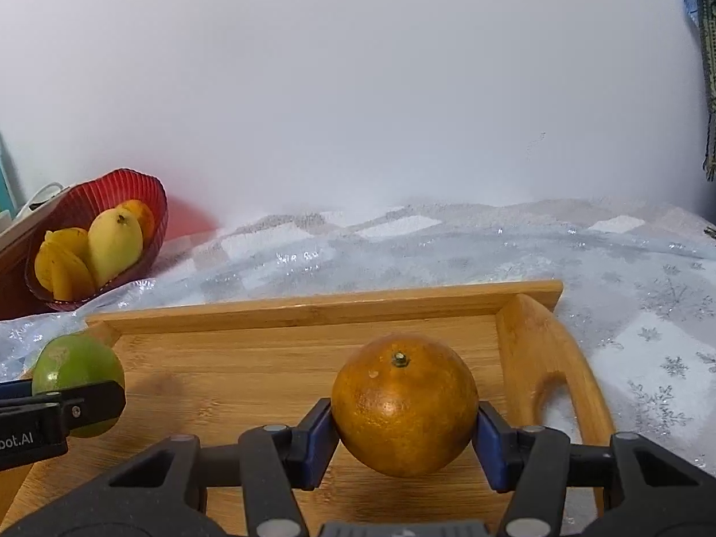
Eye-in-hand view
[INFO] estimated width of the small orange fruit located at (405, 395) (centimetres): 4.5
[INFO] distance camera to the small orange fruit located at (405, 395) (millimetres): 120
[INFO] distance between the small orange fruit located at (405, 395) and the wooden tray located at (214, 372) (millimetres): 183
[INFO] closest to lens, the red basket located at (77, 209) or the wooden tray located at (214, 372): wooden tray
